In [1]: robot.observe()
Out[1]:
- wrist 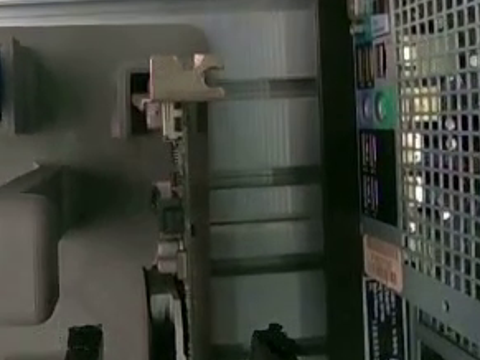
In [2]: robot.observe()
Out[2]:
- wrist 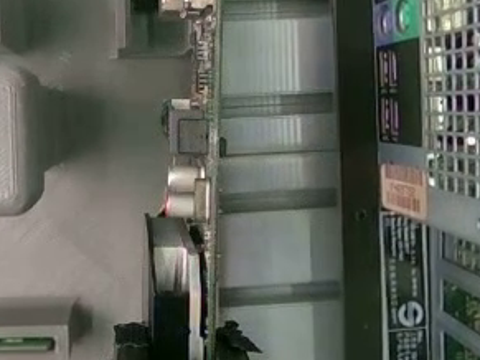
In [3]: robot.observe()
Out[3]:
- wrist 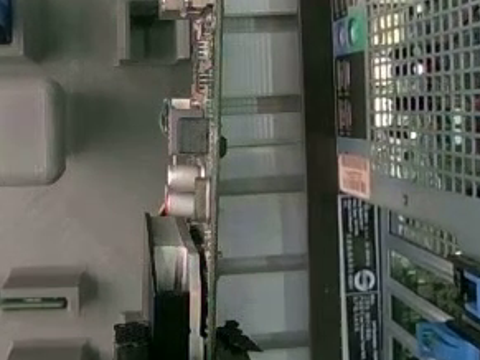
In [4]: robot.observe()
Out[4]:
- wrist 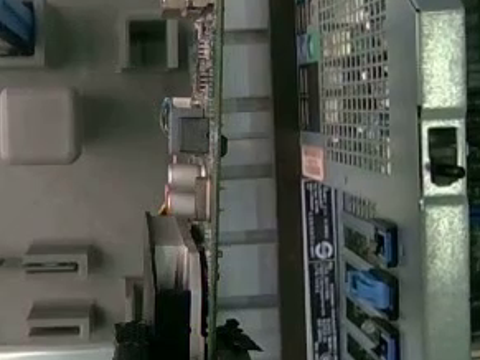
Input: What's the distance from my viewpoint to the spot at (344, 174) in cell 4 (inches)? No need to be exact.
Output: 12 inches
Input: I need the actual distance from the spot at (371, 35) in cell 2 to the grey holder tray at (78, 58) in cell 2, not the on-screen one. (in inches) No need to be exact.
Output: 5 inches
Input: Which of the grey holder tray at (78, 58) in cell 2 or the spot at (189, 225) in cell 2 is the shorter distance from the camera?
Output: the spot at (189, 225) in cell 2
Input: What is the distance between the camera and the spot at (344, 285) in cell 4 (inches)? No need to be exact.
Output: 15 inches
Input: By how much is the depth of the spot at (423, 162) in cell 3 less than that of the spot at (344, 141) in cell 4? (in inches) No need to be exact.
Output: 3 inches
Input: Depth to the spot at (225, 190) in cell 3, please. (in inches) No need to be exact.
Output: 13 inches
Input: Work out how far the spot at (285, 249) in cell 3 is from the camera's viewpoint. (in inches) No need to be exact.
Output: 13 inches
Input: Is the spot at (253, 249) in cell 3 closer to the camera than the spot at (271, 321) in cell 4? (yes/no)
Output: yes
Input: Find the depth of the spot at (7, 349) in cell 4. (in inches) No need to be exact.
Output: 15 inches
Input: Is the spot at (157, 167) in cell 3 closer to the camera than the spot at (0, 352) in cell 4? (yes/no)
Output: yes
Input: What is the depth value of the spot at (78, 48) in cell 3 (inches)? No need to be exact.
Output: 12 inches
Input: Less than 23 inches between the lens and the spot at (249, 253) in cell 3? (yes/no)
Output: yes
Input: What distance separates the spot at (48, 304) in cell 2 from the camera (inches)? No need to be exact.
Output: 10 inches
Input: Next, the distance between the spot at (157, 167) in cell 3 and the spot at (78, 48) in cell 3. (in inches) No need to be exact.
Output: 3 inches
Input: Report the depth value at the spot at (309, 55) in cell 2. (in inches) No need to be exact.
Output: 11 inches
